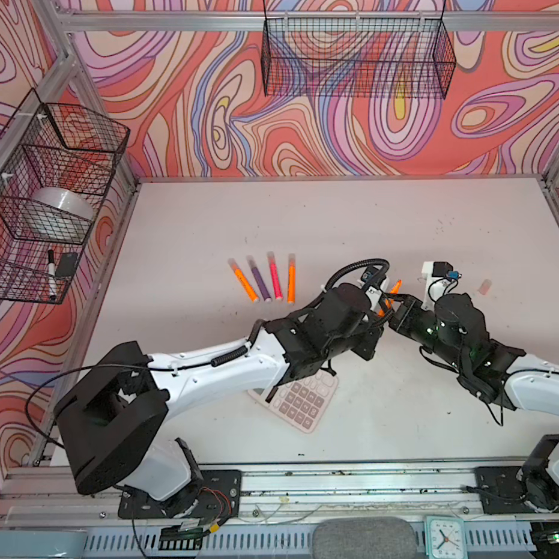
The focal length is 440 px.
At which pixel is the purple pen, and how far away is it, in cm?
(250, 261), 105.5 cm
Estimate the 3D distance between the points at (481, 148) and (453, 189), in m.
0.135
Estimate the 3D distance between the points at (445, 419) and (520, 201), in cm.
66.2
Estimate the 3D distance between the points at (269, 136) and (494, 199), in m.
0.657
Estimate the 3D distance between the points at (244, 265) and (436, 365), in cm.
51.5
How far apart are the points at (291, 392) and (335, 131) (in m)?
0.667
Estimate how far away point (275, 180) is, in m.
1.278
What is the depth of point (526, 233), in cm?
112.4
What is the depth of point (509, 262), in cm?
107.1
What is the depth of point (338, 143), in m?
1.204
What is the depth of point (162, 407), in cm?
43.0
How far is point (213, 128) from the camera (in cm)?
115.4
